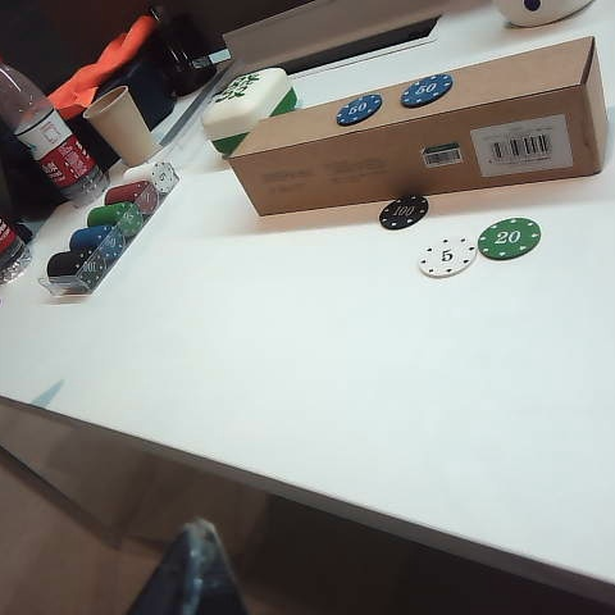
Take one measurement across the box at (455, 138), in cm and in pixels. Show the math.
True size ~ 29.3 cm
Edge pixels: (244, 190), (604, 102)
Size in the image = sqrt((604 - 244)**2 + (190 - 102)**2) = 371 px
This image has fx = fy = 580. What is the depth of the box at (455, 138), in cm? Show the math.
Depth = focal length * true size / size in the image = 580 * 29.3 / 371 = 45.8 cm
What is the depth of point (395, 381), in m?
0.350
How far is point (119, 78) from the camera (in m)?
0.914
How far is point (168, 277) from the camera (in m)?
0.576
